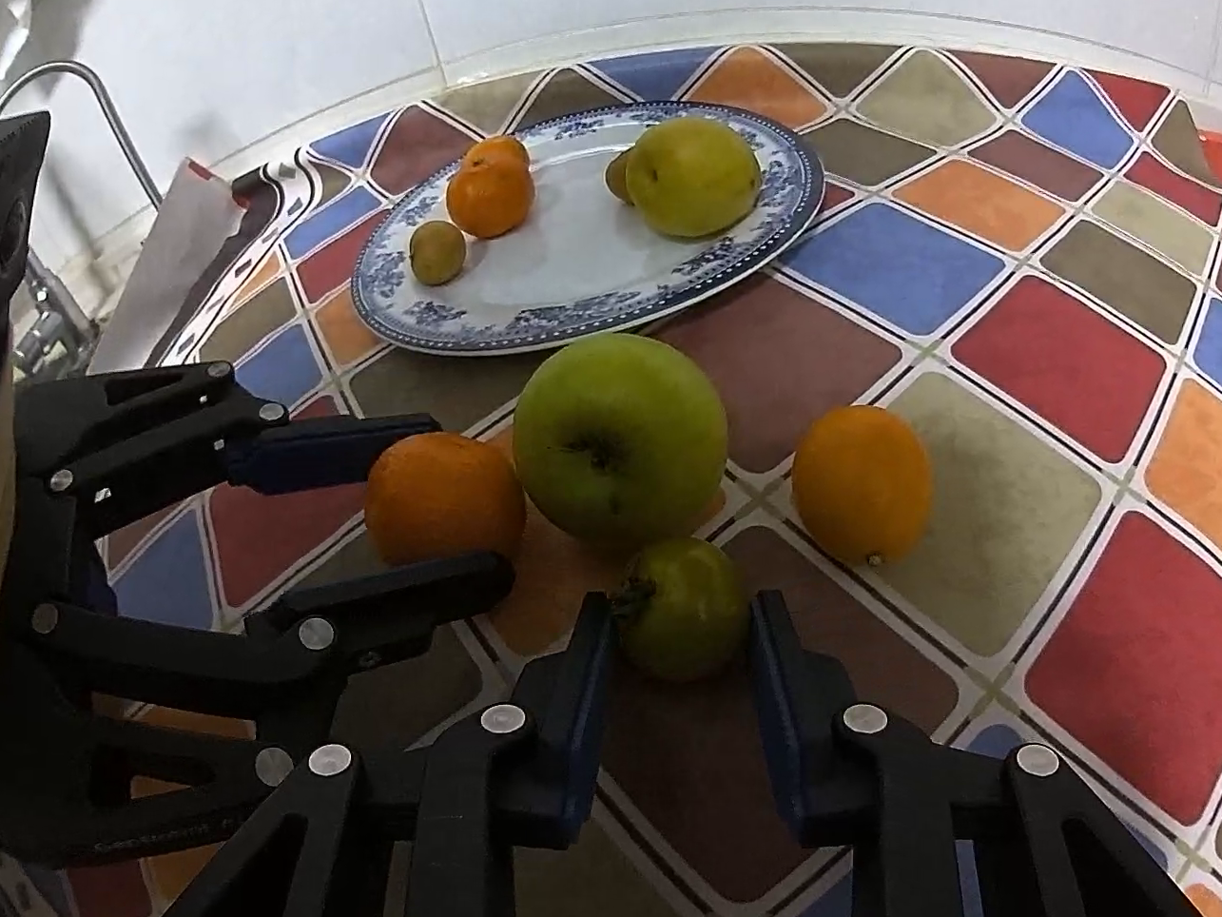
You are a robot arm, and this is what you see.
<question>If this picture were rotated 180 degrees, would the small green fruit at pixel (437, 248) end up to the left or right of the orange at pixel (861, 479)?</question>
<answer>right</answer>
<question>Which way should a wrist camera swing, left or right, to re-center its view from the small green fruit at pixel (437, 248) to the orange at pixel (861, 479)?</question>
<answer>right</answer>
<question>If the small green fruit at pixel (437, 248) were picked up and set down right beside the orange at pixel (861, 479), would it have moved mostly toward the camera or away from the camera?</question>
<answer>toward the camera</answer>
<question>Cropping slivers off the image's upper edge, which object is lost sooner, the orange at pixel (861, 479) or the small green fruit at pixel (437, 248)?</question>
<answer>the small green fruit</answer>
